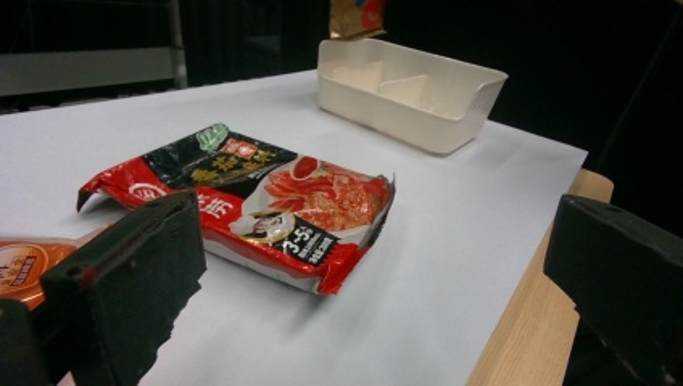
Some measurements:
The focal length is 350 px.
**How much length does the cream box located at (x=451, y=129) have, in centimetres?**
24.1

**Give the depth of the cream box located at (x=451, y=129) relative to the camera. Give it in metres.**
0.405

